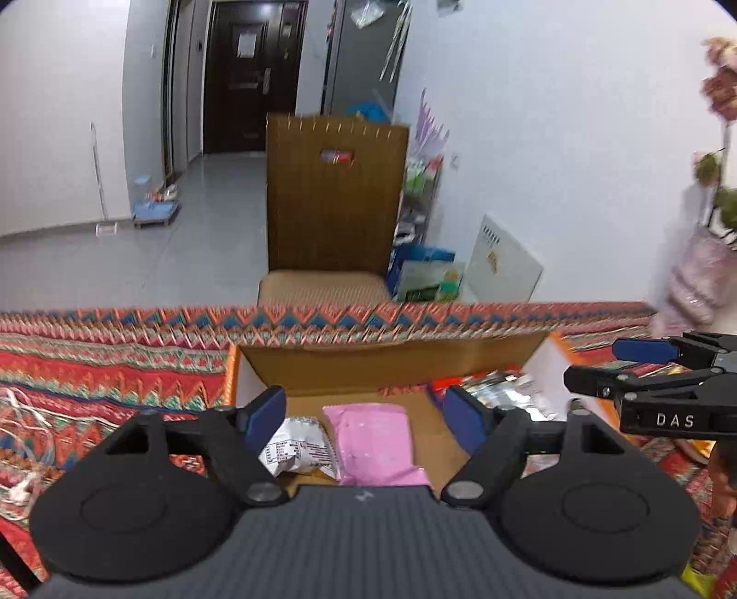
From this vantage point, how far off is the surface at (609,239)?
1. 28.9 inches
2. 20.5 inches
1.

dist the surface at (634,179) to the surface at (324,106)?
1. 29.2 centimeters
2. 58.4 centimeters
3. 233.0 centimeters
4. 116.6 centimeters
3.

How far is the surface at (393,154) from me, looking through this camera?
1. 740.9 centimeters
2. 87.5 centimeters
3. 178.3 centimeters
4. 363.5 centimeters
2.

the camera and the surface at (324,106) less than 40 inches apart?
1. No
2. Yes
1.

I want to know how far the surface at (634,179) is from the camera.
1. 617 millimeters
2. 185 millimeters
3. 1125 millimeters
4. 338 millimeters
1.

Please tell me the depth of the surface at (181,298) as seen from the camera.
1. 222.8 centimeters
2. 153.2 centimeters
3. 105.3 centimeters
2.

